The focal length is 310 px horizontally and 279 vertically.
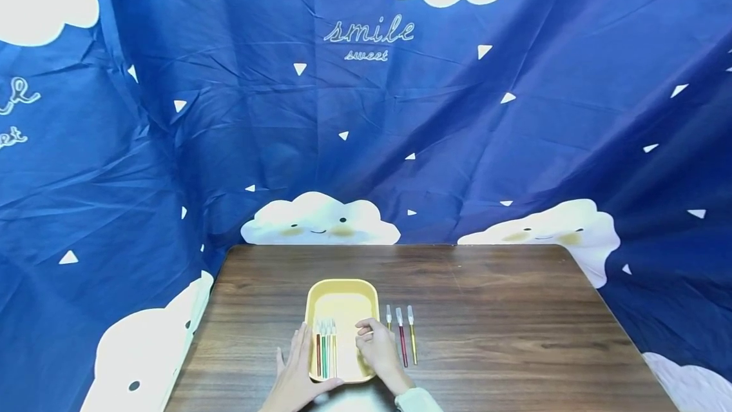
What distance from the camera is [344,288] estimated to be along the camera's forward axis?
29.77 inches

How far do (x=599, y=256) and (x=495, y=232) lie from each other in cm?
25.1

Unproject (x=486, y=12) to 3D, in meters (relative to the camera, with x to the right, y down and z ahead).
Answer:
(0.186, -0.333, 0.487)

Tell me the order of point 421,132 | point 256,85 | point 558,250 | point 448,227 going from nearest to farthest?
1. point 256,85
2. point 421,132
3. point 448,227
4. point 558,250

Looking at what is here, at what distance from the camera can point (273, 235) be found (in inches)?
35.60

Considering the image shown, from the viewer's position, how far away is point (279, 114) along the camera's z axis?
0.625 metres

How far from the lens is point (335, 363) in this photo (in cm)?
68.2

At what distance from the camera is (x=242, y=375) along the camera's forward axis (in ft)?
2.195

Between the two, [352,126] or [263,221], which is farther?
[263,221]

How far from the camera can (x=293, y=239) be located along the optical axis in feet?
3.029

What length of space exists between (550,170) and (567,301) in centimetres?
41.1

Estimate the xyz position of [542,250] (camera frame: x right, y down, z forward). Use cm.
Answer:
(51.6, 14.5, 93.9)

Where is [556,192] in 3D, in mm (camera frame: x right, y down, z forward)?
(422, -34, 710)

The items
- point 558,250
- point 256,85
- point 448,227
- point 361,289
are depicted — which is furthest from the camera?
point 558,250

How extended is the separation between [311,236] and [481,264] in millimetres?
503

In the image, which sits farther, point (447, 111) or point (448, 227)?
point (448, 227)

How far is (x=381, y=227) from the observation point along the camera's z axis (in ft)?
2.931

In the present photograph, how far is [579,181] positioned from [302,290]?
72.3cm

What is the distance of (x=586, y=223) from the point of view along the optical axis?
2.798ft

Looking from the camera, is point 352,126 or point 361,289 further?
point 361,289

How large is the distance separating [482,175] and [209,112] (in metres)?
0.605

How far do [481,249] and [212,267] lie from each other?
79.2 cm

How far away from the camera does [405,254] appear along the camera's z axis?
0.945m
